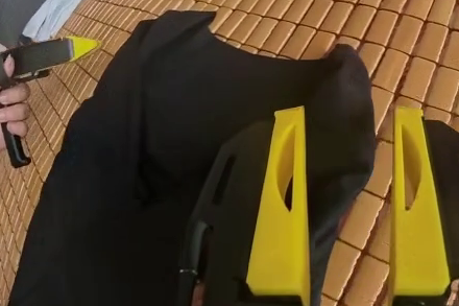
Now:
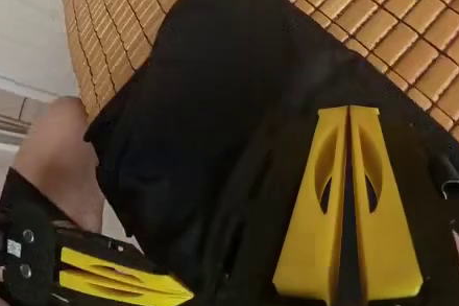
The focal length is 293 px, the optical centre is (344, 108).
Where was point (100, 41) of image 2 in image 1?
out of view
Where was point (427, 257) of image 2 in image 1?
on the gripper
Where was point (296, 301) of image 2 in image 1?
on the gripper
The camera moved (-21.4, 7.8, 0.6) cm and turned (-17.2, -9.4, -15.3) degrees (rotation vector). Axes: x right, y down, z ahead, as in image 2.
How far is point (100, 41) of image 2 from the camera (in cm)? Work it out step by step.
Same point in image 1: out of view, so can't triangulate
Estimated depth ~ 39.4 cm
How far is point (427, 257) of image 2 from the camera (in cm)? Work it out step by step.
Same point in image 1: it moves with the camera, so can't triangulate
Estimated depth ~ 6.3 cm
